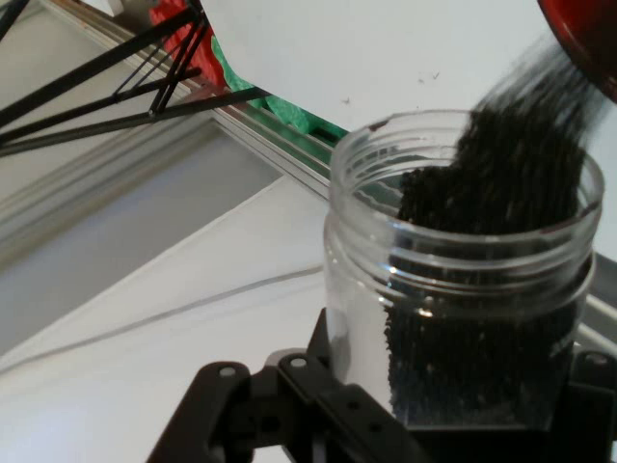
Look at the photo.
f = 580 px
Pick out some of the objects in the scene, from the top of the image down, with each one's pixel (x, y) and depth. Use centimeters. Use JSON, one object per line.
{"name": "black metal stand", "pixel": [194, 15], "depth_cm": 89.5}
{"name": "red container", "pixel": [586, 30], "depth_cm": 23.3}
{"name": "red plastic bag", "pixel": [203, 58], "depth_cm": 106.0}
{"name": "green plastic bag", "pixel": [305, 122], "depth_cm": 85.2}

